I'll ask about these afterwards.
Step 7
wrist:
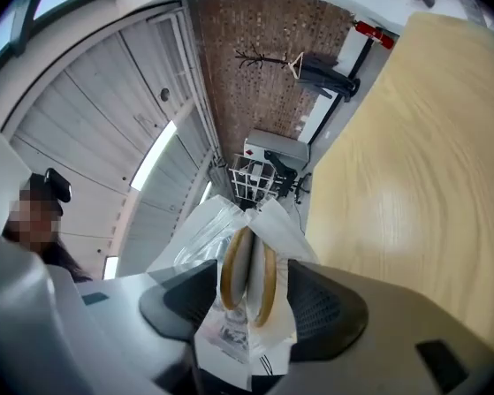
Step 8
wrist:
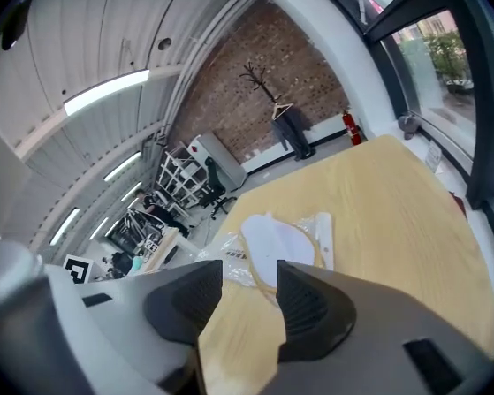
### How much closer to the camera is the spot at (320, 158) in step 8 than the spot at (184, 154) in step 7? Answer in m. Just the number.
1.23

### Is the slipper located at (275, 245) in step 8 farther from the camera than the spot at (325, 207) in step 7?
no

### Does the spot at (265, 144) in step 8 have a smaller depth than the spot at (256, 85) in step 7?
no

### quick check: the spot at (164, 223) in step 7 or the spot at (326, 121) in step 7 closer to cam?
spot at (326, 121) in step 7

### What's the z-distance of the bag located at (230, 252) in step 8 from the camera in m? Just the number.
0.34

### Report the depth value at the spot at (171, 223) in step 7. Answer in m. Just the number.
3.27

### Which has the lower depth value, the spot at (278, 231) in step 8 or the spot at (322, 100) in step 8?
spot at (278, 231) in step 8

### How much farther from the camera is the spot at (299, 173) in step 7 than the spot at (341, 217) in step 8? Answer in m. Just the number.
2.91

